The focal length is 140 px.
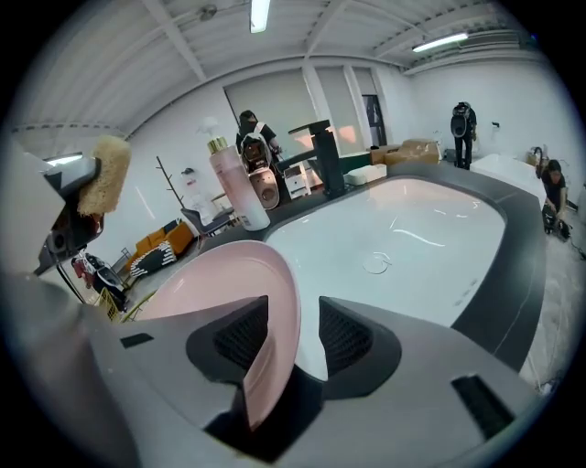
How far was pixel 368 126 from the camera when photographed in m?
2.49

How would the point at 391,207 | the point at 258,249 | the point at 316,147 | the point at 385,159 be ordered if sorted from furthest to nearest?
the point at 385,159
the point at 316,147
the point at 391,207
the point at 258,249

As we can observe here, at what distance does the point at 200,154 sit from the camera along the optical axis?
6.967 feet

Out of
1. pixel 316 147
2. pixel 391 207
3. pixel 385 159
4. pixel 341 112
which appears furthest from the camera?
pixel 341 112

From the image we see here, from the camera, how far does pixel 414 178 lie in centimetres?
30.9

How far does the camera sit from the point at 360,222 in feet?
0.82

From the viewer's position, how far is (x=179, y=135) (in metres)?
1.85

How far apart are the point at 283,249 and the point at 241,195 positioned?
0.469 ft

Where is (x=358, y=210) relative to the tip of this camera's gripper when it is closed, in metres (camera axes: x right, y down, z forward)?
(0.148, -0.098, 0.173)

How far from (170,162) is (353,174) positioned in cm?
325.3

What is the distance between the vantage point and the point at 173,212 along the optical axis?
2357mm

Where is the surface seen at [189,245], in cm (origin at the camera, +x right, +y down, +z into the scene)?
(-219.6, 29.4, 253.4)

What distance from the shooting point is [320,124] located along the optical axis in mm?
267

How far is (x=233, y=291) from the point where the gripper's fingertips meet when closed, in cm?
8.1

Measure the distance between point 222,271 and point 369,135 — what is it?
381.9 centimetres

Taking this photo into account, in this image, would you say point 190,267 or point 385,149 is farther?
point 385,149

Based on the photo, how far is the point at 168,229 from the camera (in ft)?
7.66

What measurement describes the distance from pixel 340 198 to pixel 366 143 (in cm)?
354.2

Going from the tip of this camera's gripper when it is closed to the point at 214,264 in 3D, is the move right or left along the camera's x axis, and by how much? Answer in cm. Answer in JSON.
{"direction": "left", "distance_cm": 9.7}

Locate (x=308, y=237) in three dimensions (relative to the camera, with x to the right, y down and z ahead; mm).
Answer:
(29, 11, 262)

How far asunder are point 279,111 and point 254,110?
1.627 feet

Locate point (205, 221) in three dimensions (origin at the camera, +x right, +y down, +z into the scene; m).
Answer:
(-1.738, -0.199, 2.498)

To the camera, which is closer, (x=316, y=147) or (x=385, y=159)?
(x=316, y=147)

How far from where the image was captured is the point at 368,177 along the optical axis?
0.35m

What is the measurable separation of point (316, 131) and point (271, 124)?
2.77 m

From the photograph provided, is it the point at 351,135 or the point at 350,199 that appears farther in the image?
the point at 351,135
